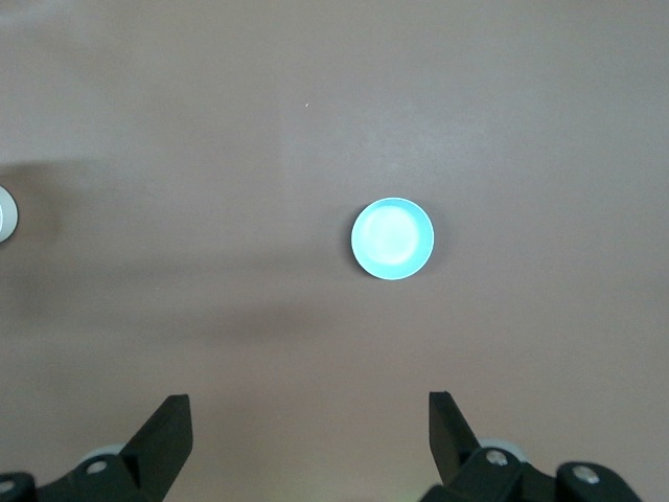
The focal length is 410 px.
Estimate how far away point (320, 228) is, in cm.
63.7
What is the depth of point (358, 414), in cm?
67.3
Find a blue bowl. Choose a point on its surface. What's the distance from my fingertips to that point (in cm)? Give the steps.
Where the fingertips would meet: at (310, 399), depth: about 16.4 cm
Blue bowl: at (393, 232), depth: about 62.4 cm
Ahead = object depth - fingertip depth = 62.4 - 16.4 = 46.0 cm
Right of the fingertips: about 9.7 cm
Down from the fingertips: about -9.0 cm
Distance = sqrt(ahead^2 + right^2 + down^2) = sqrt(46.0^2 + 9.7^2 + (-9.0)^2) = 47.9 cm
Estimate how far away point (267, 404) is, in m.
0.67
